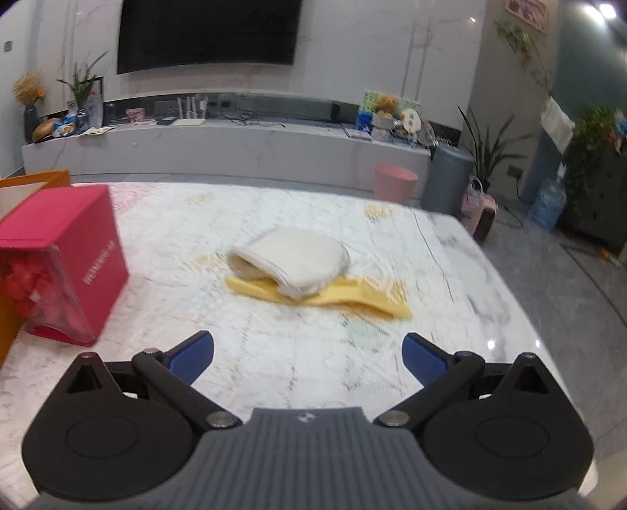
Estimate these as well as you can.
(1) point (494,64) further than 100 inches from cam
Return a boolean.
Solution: False
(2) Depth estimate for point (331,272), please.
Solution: Approximately 32.1 centimetres
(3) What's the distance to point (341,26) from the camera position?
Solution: Approximately 129.2 centimetres
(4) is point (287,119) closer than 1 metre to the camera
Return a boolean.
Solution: False
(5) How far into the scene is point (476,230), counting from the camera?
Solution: Approximately 129.3 centimetres
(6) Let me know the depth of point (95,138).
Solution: Approximately 139.7 centimetres
